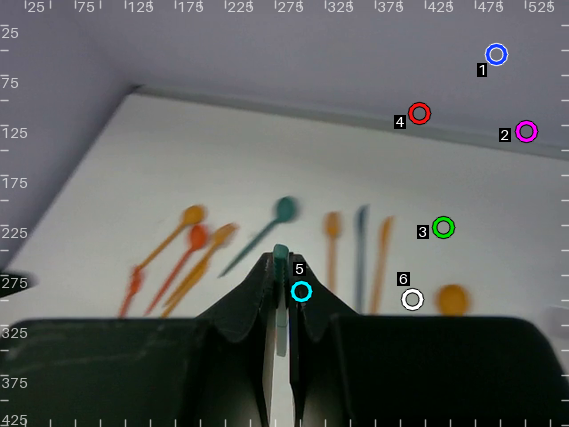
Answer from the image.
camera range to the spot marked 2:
0.542m
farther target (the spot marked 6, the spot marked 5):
the spot marked 6
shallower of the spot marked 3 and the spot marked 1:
the spot marked 1
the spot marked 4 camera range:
0.595m
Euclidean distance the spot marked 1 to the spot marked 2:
0.155m
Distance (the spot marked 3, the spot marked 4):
0.204m
